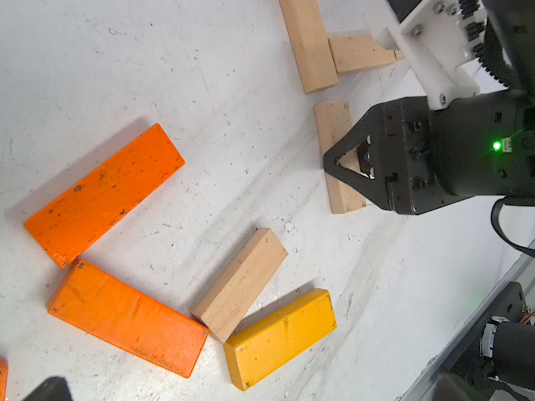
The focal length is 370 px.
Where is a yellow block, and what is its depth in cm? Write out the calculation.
Location: (289, 331)
Endpoints: (267, 316), (293, 357)
Apparent size = √((293 - 267)² + (357 - 316)²) = 49 px
True size ≈ 3.5 cm
Distance = focal length · true size / apparent size = 370 · 3.5 / 49 = 26.4 cm
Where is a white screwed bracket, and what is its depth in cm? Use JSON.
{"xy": [429, 37], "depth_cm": 23.7}
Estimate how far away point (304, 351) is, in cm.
27.1
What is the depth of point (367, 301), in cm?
33.2
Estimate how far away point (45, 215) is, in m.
0.187
